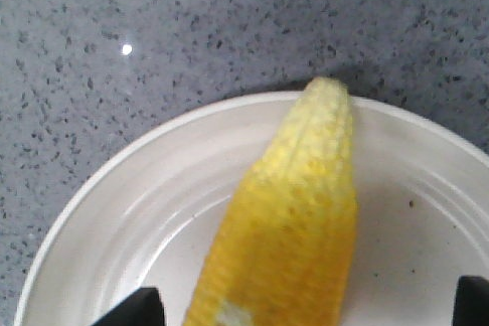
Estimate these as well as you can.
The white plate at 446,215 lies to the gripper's right.
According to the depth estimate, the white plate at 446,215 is 0.17 m from the camera.
